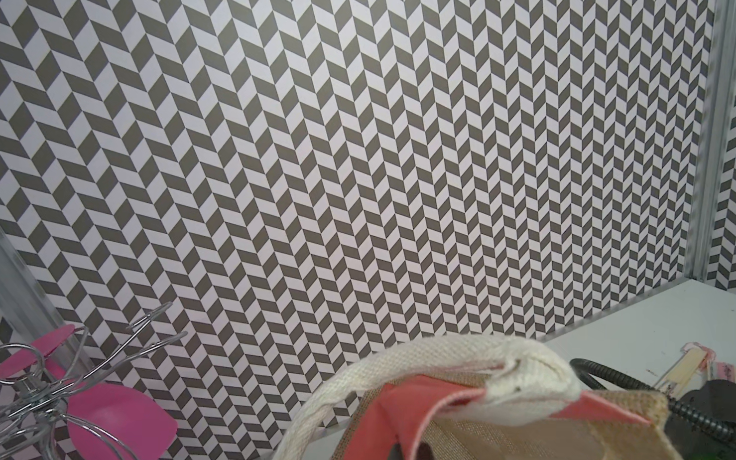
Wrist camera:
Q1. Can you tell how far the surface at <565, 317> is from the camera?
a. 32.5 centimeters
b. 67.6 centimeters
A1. b. 67.6 centimeters

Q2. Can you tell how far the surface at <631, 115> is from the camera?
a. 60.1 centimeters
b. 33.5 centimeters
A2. a. 60.1 centimeters

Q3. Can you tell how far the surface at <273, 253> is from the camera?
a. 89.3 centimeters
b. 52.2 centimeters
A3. b. 52.2 centimeters

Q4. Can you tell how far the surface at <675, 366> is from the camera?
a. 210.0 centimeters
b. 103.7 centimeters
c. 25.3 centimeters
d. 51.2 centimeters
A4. d. 51.2 centimeters

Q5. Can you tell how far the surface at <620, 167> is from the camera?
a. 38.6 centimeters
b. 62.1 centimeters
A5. b. 62.1 centimeters

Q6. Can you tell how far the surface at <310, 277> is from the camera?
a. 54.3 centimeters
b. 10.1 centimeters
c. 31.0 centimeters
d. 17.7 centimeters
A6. a. 54.3 centimeters

